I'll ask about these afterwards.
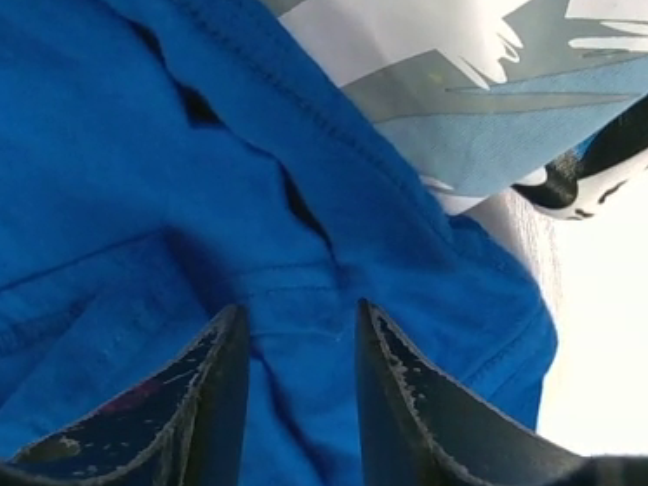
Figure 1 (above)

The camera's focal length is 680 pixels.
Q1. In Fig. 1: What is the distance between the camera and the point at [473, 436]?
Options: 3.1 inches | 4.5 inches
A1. 3.1 inches

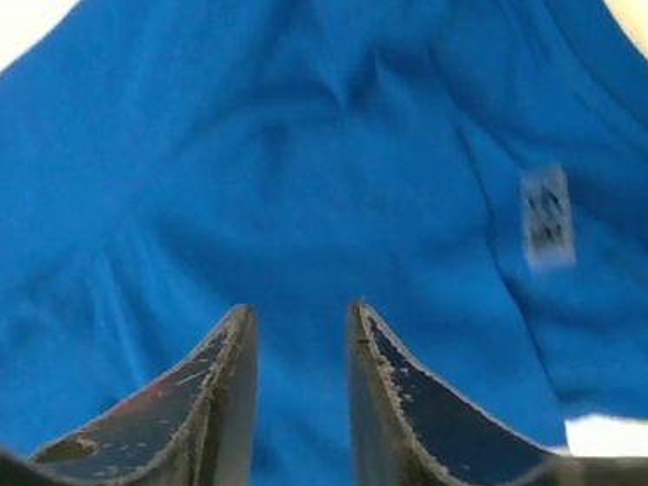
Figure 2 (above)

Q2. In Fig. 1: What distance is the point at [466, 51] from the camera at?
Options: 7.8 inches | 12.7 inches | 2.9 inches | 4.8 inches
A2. 4.8 inches

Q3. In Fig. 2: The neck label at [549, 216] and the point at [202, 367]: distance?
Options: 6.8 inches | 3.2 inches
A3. 6.8 inches

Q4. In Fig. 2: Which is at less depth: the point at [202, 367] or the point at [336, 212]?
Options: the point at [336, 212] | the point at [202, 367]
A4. the point at [202, 367]

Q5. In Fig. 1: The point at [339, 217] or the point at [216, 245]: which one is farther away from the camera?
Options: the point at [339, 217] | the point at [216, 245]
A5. the point at [216, 245]

